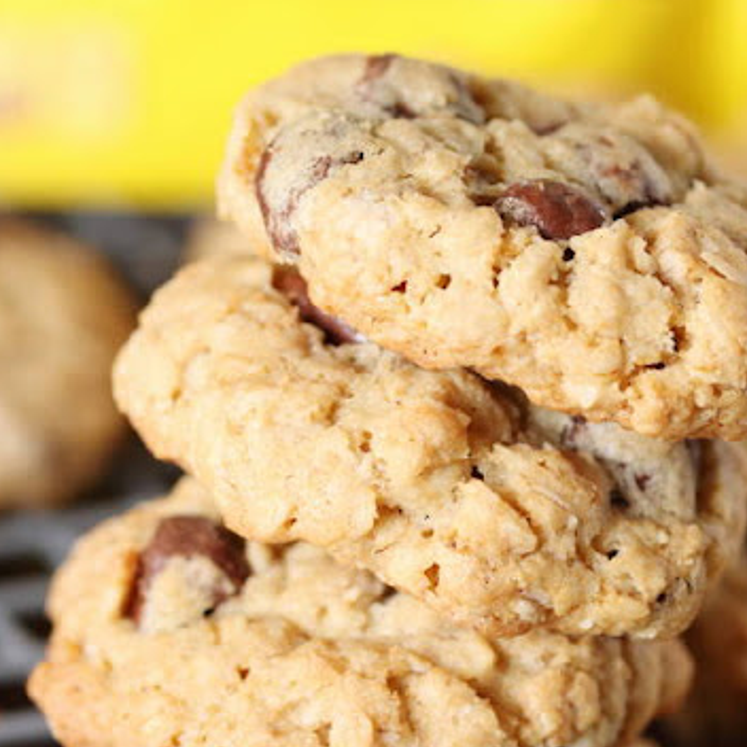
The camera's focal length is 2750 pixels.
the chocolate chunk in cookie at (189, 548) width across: 1.1 cm
